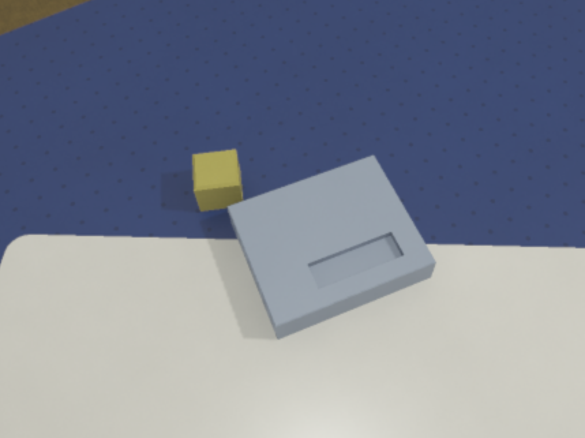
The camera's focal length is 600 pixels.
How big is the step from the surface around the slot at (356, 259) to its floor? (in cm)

0.4cm

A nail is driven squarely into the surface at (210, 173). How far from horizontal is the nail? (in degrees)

90°

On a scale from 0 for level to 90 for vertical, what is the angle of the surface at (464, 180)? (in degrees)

0°

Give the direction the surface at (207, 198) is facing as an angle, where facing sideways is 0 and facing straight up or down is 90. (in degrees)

0°

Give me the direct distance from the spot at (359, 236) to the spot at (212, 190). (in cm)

7.3cm

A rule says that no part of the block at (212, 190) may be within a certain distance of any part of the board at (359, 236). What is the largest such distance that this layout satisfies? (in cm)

0.7cm

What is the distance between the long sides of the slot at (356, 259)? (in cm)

1.3cm

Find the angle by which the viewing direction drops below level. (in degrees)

60°

